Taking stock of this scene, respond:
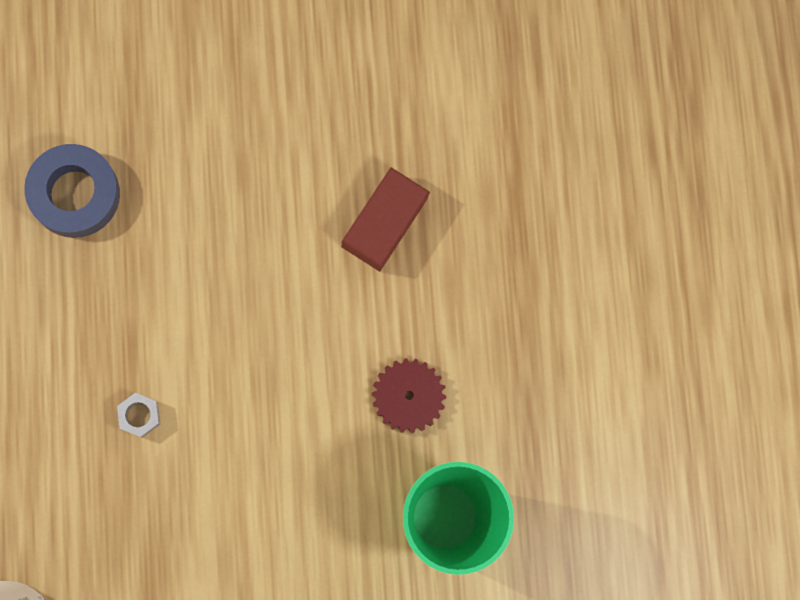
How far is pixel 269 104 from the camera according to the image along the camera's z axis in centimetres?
95.4

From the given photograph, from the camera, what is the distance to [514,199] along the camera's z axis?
3.130 ft

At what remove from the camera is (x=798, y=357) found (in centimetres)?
95.0

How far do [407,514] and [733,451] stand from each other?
0.831ft

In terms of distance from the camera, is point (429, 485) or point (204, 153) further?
point (204, 153)

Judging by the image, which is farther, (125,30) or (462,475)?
(125,30)

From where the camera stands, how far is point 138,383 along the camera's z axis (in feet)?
3.014

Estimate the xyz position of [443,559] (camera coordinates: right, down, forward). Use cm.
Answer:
(2.7, 16.4, 85.7)

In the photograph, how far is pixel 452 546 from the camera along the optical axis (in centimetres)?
91.1

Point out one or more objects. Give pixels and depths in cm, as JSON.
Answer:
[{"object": "cup", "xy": [458, 518], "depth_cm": 91.4}, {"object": "block", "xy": [385, 219], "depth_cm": 92.0}]

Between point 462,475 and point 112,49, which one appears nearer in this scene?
point 462,475

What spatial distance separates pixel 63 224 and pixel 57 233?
1.4cm

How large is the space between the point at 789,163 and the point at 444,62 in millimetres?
257

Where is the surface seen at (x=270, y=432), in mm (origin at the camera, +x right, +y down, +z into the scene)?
(-88, 90, 919)

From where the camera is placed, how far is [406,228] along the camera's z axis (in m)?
0.923

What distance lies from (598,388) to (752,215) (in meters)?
0.167

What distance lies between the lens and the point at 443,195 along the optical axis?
0.951 meters

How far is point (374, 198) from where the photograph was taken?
3.024 feet
